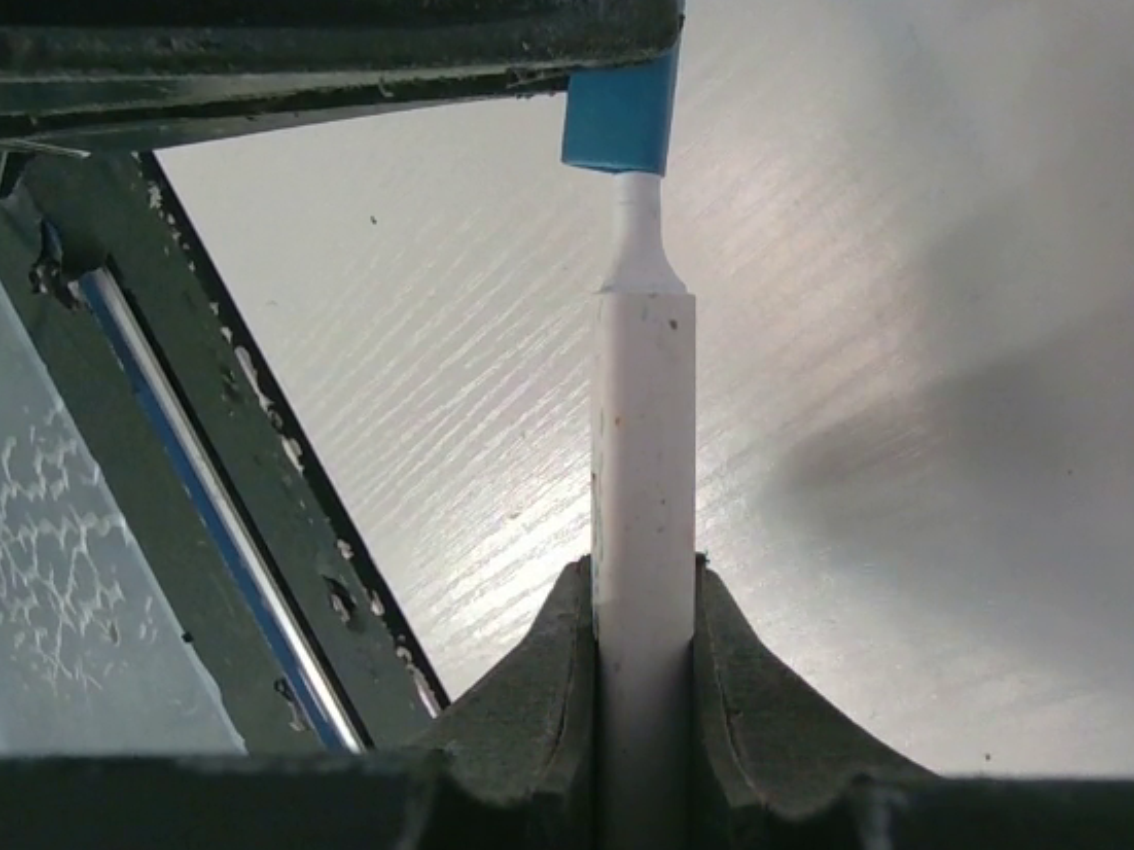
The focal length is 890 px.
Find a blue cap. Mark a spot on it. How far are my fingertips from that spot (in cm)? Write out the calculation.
Where the fingertips would meet: at (648, 581), depth ≈ 14.9 cm
Blue cap: at (622, 97), depth ≈ 9.7 cm
Forward = object depth − fingertip depth = 9.7 − 14.9 = -5.2 cm
Right of the fingertips ≈ -0.2 cm
Down from the fingertips ≈ -5.9 cm
Total distance = √(forward² + right² + down²) = √((-5.2)² + (-0.2)² + (-5.9)²) = 7.9 cm
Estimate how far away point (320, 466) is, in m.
0.24
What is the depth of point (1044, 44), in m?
0.11
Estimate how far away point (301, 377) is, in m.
0.23
